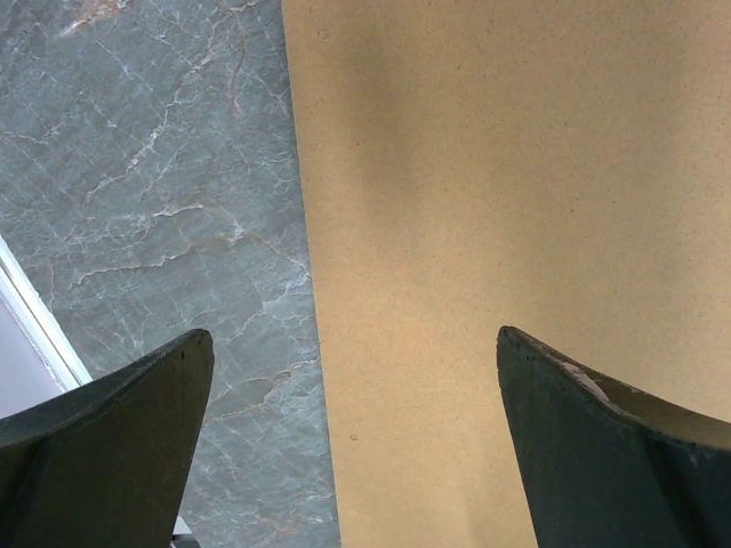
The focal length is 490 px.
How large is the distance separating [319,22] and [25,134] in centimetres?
14.1

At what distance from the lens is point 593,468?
8.8 centimetres

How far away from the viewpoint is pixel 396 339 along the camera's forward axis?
0.232 metres

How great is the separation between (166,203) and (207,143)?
3.6 cm

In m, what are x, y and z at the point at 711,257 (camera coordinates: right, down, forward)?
(0.135, -0.007, 0.194)

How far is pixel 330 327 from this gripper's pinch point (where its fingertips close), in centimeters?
8.6

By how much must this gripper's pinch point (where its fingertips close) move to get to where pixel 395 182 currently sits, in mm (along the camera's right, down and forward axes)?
(16, -56, 49)

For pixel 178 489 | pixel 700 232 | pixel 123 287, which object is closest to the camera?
pixel 178 489

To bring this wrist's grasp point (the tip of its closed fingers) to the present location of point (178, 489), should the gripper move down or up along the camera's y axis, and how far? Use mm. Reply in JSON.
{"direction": "down", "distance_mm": 33}

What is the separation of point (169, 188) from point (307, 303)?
80 millimetres

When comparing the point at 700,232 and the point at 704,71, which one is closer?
the point at 704,71

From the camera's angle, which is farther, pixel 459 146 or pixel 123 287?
pixel 123 287

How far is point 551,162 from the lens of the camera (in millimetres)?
186

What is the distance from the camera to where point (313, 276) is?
0.224 metres

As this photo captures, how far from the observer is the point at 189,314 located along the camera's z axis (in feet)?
0.808

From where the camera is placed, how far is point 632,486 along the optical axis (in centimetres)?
7.6

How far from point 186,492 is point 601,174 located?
299mm

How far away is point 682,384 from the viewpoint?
0.221 metres

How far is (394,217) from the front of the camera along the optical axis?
0.205 metres

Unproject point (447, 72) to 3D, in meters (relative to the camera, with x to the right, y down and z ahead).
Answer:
(0.029, -0.072, 0.177)

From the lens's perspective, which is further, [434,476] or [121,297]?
[434,476]

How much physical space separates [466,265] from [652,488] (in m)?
0.143

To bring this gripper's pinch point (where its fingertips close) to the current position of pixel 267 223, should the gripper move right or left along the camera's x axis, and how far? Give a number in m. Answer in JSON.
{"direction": "left", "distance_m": 0.039}

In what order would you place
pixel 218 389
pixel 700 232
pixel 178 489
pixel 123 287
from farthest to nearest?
pixel 218 389 → pixel 123 287 → pixel 700 232 → pixel 178 489

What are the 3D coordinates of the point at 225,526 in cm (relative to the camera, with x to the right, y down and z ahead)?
(-9.3, 16.8, 32.4)

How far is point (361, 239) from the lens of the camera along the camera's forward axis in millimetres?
212

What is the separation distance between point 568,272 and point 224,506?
25.5cm
